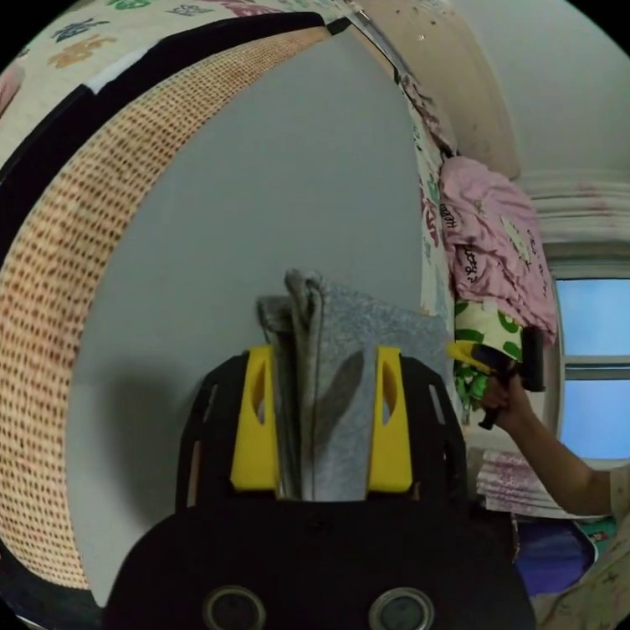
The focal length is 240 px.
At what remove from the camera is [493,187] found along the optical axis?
966mm

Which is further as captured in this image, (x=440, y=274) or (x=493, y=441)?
(x=493, y=441)

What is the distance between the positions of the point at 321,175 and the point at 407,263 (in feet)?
0.882

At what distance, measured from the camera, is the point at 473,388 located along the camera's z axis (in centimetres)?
99.3

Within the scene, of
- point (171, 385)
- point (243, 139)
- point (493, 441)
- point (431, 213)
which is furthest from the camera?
point (493, 441)

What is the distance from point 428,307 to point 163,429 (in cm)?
63.1

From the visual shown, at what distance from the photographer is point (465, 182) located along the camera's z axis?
0.964m

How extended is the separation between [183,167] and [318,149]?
199mm

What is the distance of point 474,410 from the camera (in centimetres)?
123.4

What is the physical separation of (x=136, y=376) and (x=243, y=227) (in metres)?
0.143

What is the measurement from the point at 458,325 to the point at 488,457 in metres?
0.927

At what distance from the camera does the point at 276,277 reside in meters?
0.213

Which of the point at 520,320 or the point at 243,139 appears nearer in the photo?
the point at 243,139

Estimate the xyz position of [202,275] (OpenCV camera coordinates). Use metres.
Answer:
(-0.084, -0.031, 0.164)

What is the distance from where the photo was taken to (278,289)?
0.697 ft

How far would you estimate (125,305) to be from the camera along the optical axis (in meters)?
0.122

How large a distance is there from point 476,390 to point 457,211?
865mm

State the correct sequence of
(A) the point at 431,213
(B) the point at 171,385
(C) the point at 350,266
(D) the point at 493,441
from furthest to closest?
(D) the point at 493,441 → (A) the point at 431,213 → (C) the point at 350,266 → (B) the point at 171,385

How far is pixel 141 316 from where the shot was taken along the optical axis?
0.426ft

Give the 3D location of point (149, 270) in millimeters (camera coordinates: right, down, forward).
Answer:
(-112, -32, 136)

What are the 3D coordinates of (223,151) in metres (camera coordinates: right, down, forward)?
(-0.086, -0.155, 0.184)

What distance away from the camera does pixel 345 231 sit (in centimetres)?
30.3
